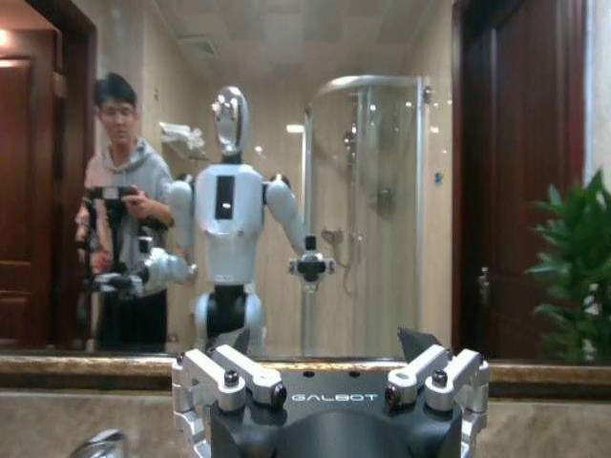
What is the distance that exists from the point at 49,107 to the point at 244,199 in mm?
1048

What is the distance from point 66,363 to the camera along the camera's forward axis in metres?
0.39

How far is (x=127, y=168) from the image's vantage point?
1.23 metres

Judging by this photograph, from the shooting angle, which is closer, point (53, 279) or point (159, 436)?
point (159, 436)

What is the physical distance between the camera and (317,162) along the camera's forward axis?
7.157 ft

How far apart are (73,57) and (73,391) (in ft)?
5.32

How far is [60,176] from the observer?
1.45m

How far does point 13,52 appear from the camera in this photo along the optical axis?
1421 millimetres

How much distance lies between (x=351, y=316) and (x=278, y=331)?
509 mm

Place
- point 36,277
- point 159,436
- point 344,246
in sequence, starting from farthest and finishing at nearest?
point 344,246 > point 36,277 > point 159,436

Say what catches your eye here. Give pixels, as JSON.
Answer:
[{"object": "large bronze-framed wall mirror", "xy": [382, 191]}, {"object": "leafy green plant", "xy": [573, 276]}]

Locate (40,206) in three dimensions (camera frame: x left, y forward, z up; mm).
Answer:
(1228, 1399, 87)

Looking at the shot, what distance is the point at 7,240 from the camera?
1363 mm

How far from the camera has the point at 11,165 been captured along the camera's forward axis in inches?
54.39

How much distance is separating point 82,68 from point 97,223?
732 millimetres

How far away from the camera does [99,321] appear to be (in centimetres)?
119.9

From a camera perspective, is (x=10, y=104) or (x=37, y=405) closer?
(x=37, y=405)

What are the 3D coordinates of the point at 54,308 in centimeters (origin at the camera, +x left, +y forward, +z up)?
(119.6, 143.7, -27.0)
